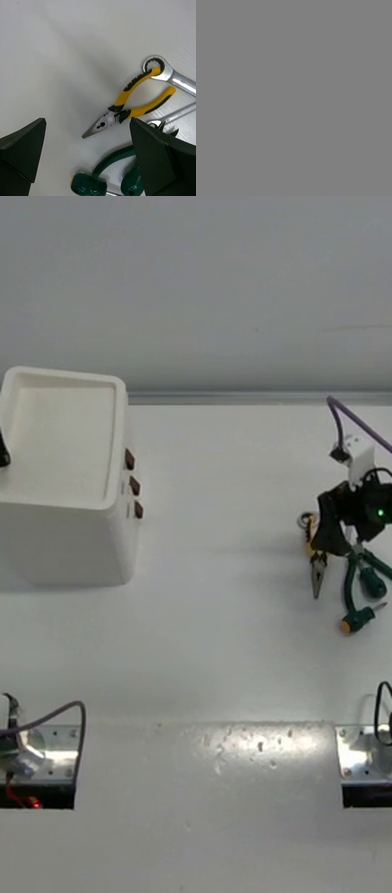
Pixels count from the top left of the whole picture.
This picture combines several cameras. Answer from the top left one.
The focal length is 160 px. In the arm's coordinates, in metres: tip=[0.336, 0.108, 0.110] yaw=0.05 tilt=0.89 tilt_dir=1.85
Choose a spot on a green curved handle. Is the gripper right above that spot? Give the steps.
Green curved handle: pixel (112, 161)
Where the gripper would land: (106, 113)
Error right in the picture ~ 0.009 m
Error up in the picture ~ -0.076 m
Picture right, in the arm's axes = (cos(yaw), sin(yaw)) = (cos(0.05), sin(0.05)) = (0.999, 0.050)
Picture up, in the arm's axes = (-sin(yaw), cos(yaw)) = (-0.050, 0.999)
Move = error right * picture right + error up * picture up = 0.009 * (0.999, 0.050) + (-0.076) * (-0.050, 0.999) = (0.013, -0.075) m
Target = tip + move = (0.336, 0.108) + (0.013, -0.075) = (0.349, 0.033) m
Length of the move = sqrt(0.013**2 + (-0.075)**2) = 0.076 m
Lined up (within 0.02 m)? 0.076 >= 0.02, so no
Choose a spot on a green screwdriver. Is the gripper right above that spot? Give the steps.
Green screwdriver: pixel (87, 185)
Where the gripper would land: (106, 113)
Error right in the picture ~ -0.029 m
Error up in the picture ~ -0.116 m
Picture right, in the arm's axes = (cos(yaw), sin(yaw)) = (cos(0.05), sin(0.05)) = (0.999, 0.050)
Picture up, in the arm's axes = (-sin(yaw), cos(yaw)) = (-0.050, 0.999)
Move = error right * picture right + error up * picture up = -0.029 * (0.999, 0.050) + (-0.116) * (-0.050, 0.999) = (-0.023, -0.117) m
Target = tip + move = (0.336, 0.108) + (-0.023, -0.117) = (0.313, -0.009) m
Length of the move = sqrt((-0.023)**2 + (-0.117)**2) = 0.119 m
Lined up (within 0.02 m)? 0.119 >= 0.02, so no
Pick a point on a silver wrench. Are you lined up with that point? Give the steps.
Silver wrench: pixel (177, 79)
Where the gripper would land: (106, 113)
Error right in the picture ~ 0.104 m
Error up in the picture ~ 0.051 m
Picture right, in the arm's axes = (cos(yaw), sin(yaw)) = (cos(0.05), sin(0.05)) = (0.999, 0.050)
Picture up, in the arm's axes = (-sin(yaw), cos(yaw)) = (-0.050, 0.999)
Move = error right * picture right + error up * picture up = 0.104 * (0.999, 0.050) + 0.051 * (-0.050, 0.999) = (0.101, 0.056) m
Target = tip + move = (0.336, 0.108) + (0.101, 0.056) = (0.437, 0.164) m
Length of the move = sqrt(0.101**2 + 0.056**2) = 0.115 m
Lined up (within 0.02 m)? 0.115 >= 0.02, so no
